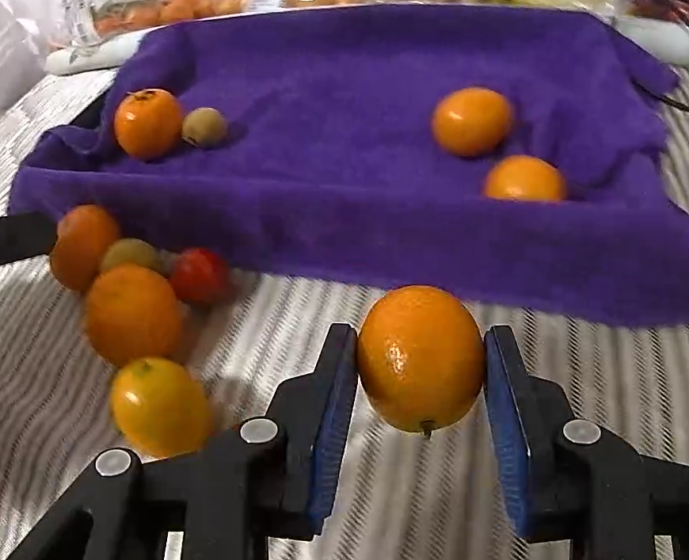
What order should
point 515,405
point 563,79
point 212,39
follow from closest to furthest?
point 515,405, point 563,79, point 212,39

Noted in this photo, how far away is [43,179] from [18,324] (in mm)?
81

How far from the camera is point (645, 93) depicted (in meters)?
0.228

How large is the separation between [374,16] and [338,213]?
0.208 metres

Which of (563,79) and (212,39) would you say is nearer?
(563,79)

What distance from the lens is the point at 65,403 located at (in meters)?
0.179

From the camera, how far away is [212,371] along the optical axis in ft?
0.587

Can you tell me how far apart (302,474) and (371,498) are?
7.1 cm

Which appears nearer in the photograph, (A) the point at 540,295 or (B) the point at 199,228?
(A) the point at 540,295

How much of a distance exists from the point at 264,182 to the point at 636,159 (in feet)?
0.473

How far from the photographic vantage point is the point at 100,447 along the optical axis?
0.163 meters

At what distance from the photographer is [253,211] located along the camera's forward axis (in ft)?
0.617

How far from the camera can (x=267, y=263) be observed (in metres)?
0.202

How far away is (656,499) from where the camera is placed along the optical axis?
6.1cm

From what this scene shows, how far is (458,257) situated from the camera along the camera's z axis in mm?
169

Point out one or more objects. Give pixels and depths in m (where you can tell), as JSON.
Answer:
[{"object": "red tomato", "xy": [199, 276], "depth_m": 0.188}, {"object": "small greenish-brown fruit", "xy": [203, 126], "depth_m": 0.261}, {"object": "yellow-orange fruit", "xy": [160, 407], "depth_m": 0.142}, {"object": "stemmed orange", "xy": [148, 122], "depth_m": 0.258}, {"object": "purple towel", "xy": [348, 183]}, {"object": "yellow-green fruit", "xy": [131, 255], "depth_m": 0.198}]

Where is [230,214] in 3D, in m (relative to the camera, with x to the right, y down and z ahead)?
(-0.047, -0.026, 0.193)

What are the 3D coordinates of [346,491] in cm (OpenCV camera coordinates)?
(-0.1, 6.5, 14.1)
